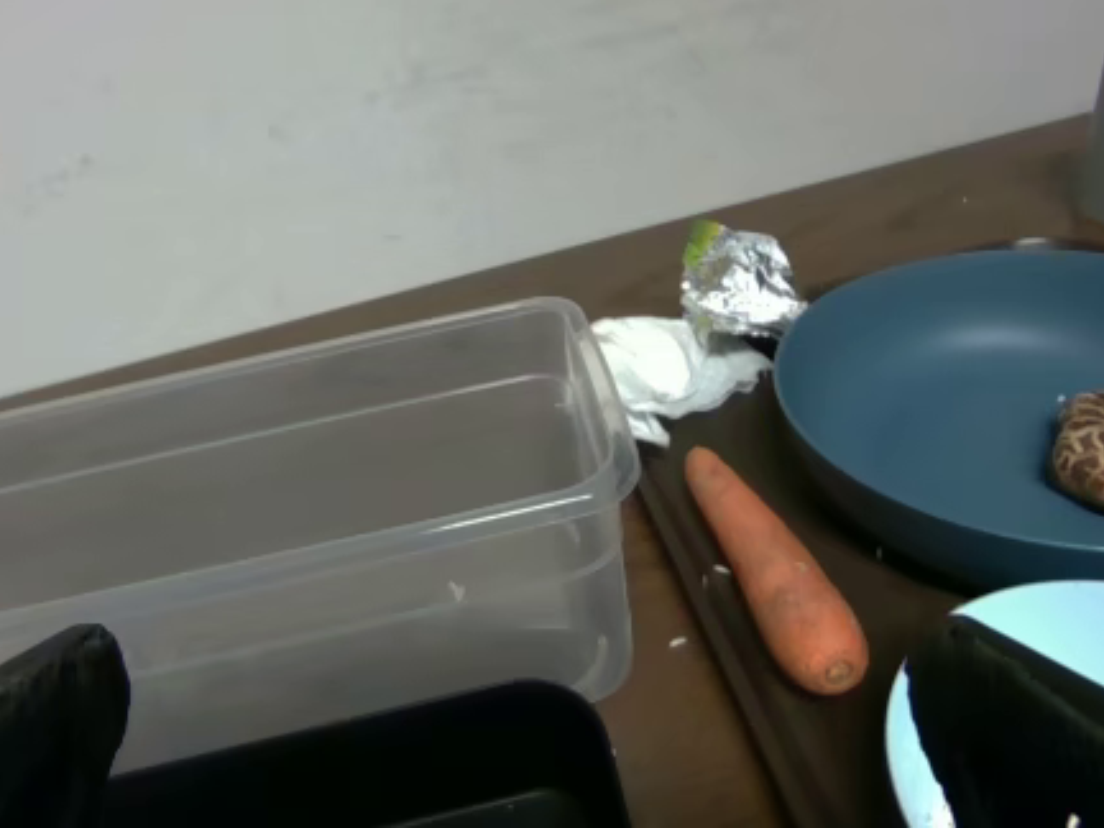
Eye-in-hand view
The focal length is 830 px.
Prompt: Which side edge, left or right, would the carrot at (806, 619) leave the frame through if it took the longest horizontal path out?
Response: left

Prompt: If this photo were flipped horizontally, which side would the carrot at (806, 619) be on, left or right?
Response: left

